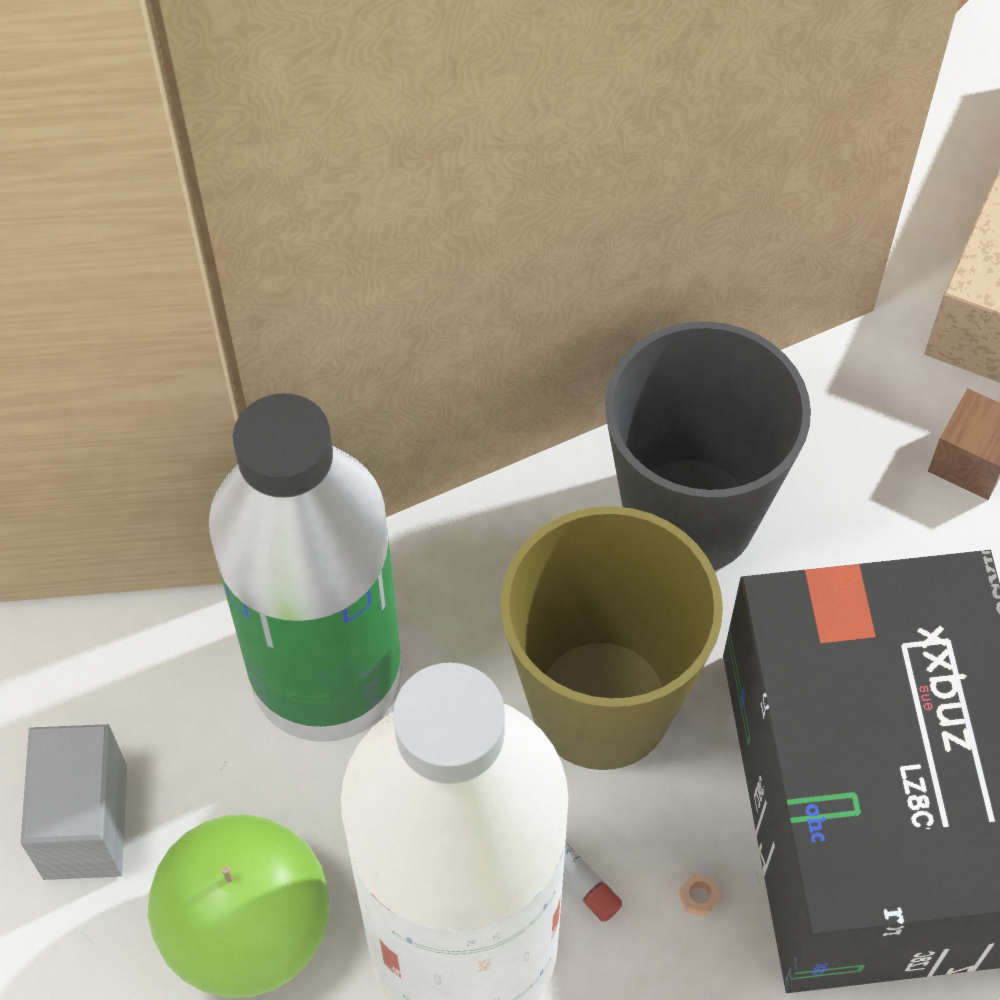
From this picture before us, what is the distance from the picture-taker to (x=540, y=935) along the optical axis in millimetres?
658

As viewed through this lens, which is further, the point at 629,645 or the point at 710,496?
the point at 629,645

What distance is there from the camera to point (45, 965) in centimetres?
73.4

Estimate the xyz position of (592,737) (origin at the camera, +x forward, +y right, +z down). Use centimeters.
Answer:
(72.7, 3.3, 8.4)

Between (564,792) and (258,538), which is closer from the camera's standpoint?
(564,792)

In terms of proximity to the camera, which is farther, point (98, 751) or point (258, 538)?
point (98, 751)

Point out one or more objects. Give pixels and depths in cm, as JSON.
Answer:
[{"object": "nut", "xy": [704, 884], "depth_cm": 74.3}, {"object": "cup", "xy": [706, 430], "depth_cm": 81.2}]

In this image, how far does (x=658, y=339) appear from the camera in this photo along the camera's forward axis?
2.504 ft

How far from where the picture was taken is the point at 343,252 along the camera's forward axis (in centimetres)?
65.9

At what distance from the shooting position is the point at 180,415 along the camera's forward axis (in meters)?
0.692

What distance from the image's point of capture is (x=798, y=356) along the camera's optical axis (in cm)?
85.7

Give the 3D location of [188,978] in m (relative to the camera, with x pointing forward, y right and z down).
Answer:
(0.698, -0.106, 0.162)

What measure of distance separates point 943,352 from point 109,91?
1.376 feet

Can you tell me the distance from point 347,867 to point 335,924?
2.2 cm

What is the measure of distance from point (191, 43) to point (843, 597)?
0.311m

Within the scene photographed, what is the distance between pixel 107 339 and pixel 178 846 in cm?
17.9

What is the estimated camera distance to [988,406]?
81.4 cm

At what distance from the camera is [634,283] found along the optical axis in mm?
759
